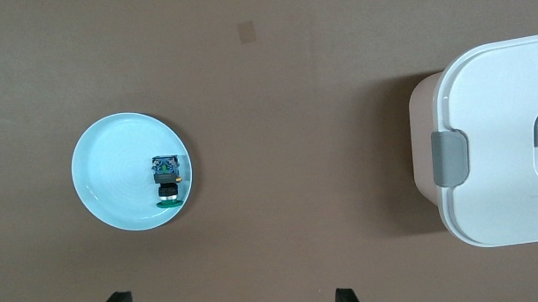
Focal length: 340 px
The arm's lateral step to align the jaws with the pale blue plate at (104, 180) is 23.3 cm left.
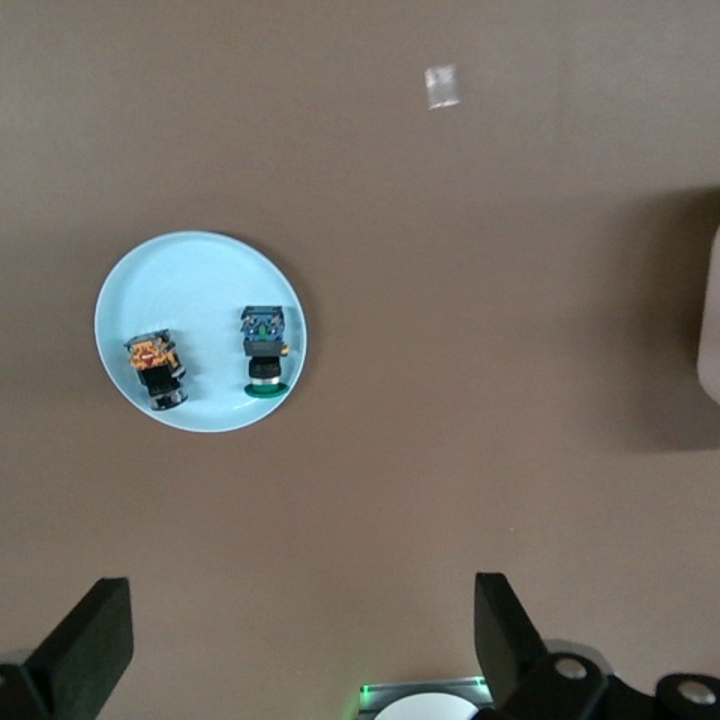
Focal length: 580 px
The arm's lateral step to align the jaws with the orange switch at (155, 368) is 15.6 cm left.
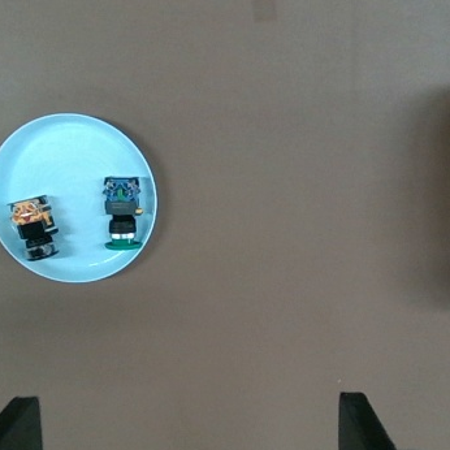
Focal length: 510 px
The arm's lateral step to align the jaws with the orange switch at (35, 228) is 19.3 cm left.
